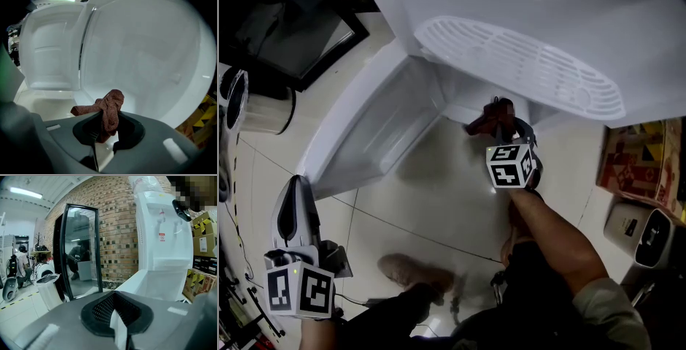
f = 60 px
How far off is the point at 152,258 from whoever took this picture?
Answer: I'd say 23.1 centimeters.
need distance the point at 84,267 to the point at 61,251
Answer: About 26.3 centimeters.
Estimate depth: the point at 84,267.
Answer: The point at 84,267 sits about 60.5 centimeters away.
